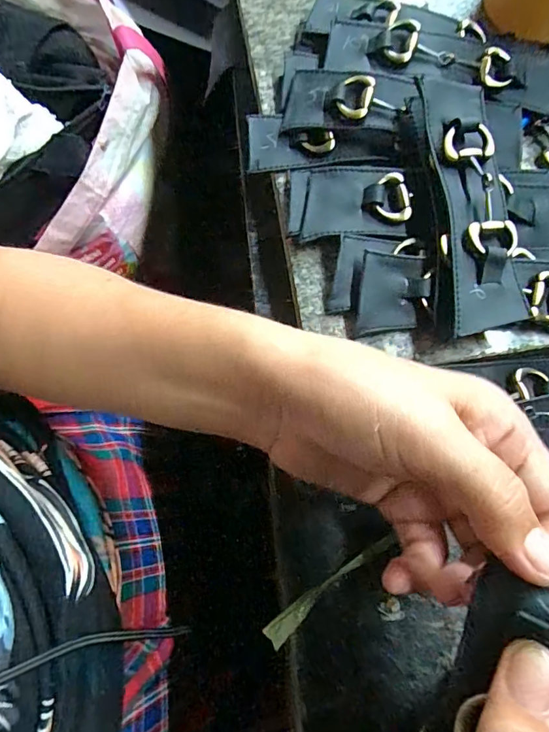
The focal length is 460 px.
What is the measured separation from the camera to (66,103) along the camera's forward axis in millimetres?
348

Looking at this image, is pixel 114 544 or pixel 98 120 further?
pixel 98 120

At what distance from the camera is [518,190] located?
23.9 cm

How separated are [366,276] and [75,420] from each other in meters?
0.25

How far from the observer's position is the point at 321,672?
0.20 meters

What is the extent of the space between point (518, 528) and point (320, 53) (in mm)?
268

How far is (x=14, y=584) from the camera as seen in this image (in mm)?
233

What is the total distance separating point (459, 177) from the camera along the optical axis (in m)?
0.22

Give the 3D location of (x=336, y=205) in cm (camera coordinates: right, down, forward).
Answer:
(3.2, -8.3, 23.5)

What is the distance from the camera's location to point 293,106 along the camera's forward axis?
0.26 meters

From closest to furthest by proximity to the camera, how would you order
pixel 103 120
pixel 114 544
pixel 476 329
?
pixel 476 329 < pixel 114 544 < pixel 103 120

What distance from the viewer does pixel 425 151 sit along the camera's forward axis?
243 mm

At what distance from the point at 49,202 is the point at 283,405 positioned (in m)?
0.28

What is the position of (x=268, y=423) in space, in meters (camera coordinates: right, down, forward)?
(-0.002, 0.023, 0.178)

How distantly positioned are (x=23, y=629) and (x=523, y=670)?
22.3 centimetres

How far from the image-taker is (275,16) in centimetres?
29.0

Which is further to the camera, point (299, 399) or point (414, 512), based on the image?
point (414, 512)

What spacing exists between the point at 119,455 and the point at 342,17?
32.3cm

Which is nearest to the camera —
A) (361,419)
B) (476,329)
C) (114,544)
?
(361,419)

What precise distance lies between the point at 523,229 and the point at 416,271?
0.07 metres

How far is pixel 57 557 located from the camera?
0.24 m

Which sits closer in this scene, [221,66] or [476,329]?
[476,329]

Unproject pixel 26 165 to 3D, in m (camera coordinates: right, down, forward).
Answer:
(-0.179, -0.145, 0.332)
